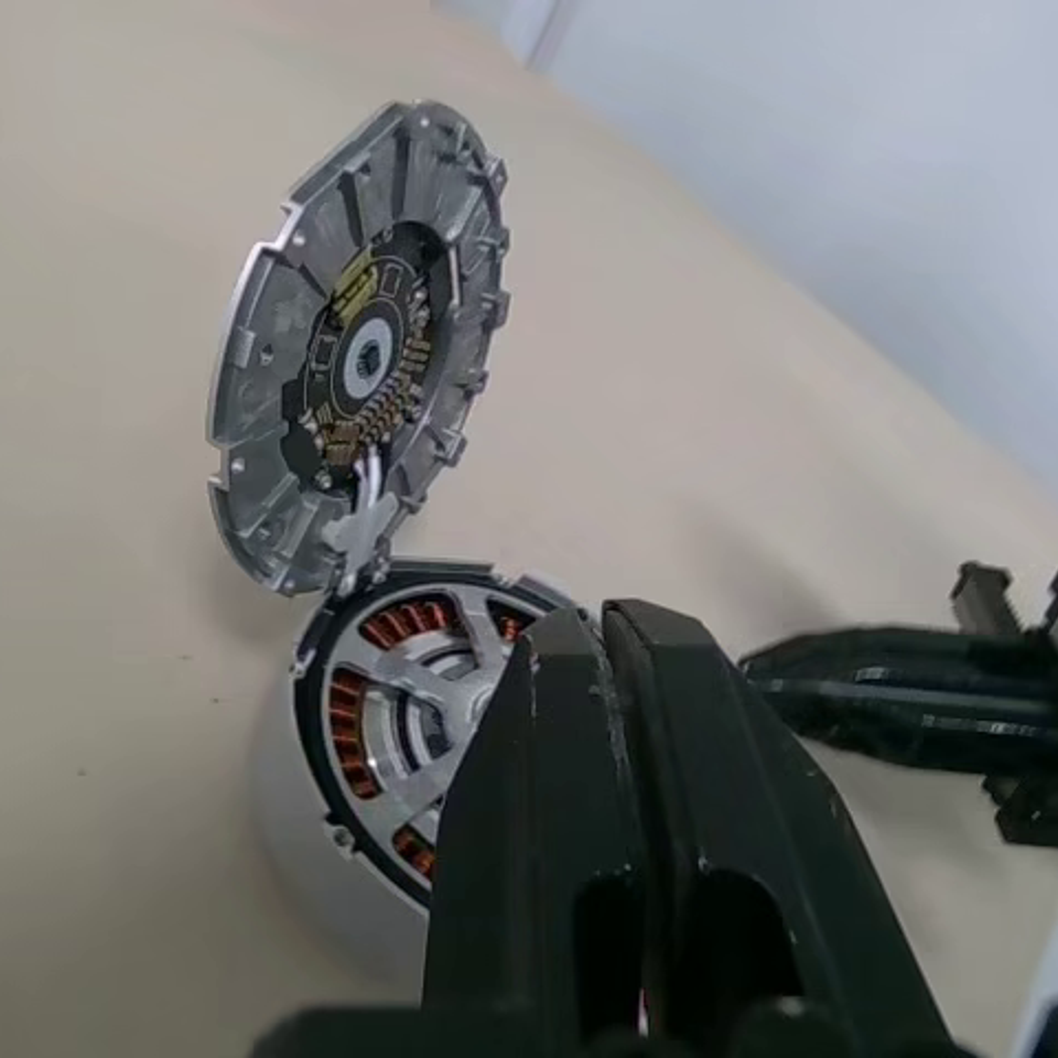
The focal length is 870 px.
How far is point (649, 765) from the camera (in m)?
0.069
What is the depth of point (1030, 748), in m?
0.186
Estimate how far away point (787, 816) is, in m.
0.065
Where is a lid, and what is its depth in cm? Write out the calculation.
Location: (364, 314)
Edge pixels: (282, 590), (430, 101)
Apparent span = sqrt((430 - 282)^2 + (590 - 101)^2) = 511 px
Actual span ≈ 8.5 cm
Distance from the camera = focal length * actual span / apparent span = 870 * 8.5 / 511 = 14.5 cm
